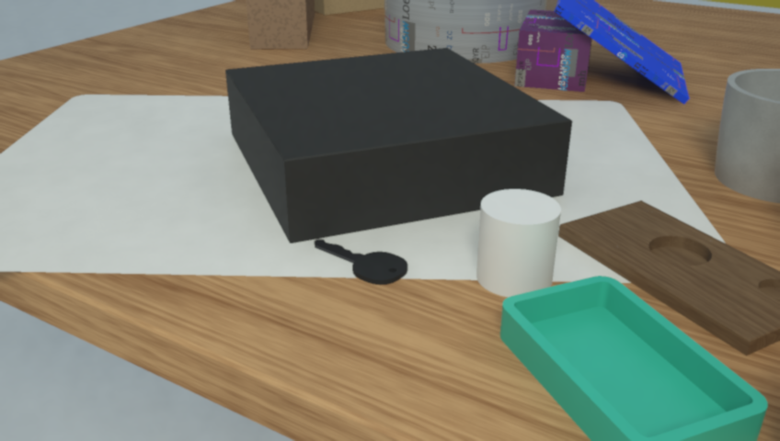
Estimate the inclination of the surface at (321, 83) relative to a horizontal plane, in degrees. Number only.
0

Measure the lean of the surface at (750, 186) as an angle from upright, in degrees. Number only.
6

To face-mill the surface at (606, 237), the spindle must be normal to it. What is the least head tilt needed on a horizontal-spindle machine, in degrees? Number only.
90

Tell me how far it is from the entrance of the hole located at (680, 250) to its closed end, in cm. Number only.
0.7

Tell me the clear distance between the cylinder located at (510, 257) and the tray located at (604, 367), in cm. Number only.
1.7

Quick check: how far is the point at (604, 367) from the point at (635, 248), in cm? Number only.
9.8

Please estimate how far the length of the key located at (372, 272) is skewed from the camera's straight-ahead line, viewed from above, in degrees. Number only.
53

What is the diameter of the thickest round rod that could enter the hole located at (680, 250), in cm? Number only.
3.1

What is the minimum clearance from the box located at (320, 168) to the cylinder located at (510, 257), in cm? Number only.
5.3

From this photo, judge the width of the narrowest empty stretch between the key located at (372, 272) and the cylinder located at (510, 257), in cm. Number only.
3.5

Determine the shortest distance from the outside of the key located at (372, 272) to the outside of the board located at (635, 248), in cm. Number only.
9.1

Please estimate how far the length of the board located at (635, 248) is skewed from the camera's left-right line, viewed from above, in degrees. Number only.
61

